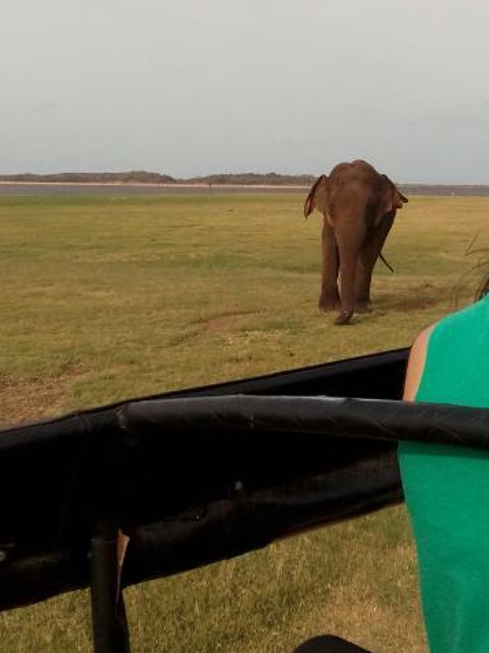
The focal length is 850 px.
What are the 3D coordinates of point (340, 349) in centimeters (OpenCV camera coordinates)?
(108, 25, 958)

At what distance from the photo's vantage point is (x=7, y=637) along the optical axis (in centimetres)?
245

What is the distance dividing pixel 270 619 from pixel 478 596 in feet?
6.23

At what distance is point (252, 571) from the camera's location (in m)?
2.95

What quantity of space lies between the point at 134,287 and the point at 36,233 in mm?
7963

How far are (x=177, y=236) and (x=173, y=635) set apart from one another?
18.2m

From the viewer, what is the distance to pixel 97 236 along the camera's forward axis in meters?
19.1

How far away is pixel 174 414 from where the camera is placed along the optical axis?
102 cm

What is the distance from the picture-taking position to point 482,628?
0.92m

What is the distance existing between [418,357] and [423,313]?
11429 mm

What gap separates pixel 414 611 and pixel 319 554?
0.40m

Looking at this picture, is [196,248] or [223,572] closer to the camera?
[223,572]

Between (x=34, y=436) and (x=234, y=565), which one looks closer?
(x=34, y=436)

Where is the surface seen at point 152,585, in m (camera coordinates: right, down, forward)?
(-0.29, 0.82, 2.86)

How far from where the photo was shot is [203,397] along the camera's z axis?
39.0 inches

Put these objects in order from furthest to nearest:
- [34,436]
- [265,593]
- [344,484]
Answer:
[265,593] > [344,484] > [34,436]

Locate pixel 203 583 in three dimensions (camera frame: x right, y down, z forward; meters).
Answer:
(-0.13, 0.81, 2.83)

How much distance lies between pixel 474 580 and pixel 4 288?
37.4 feet

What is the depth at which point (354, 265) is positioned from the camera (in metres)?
11.9

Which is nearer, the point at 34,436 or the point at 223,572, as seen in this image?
the point at 34,436

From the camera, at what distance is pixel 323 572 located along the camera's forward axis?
3015mm

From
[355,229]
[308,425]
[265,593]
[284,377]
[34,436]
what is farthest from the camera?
[355,229]

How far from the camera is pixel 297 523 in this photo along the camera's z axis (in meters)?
1.54
